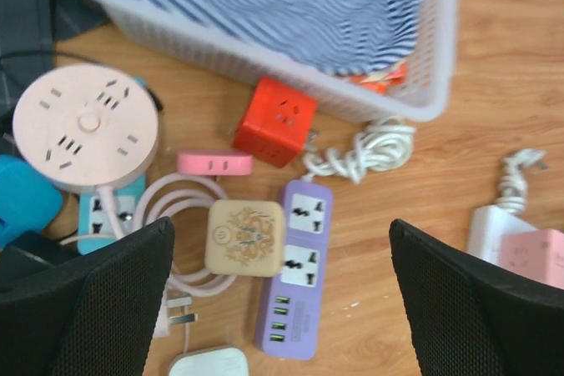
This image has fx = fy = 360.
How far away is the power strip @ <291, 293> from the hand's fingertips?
It measures 7.4 inches.
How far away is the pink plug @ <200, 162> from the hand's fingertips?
It measures 6.6 inches.
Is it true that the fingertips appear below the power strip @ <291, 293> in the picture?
No.
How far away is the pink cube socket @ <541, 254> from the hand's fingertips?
It measures 13.2 inches.
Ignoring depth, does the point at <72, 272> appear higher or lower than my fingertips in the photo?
In the photo, the point at <72, 272> appears lower than the fingertips.
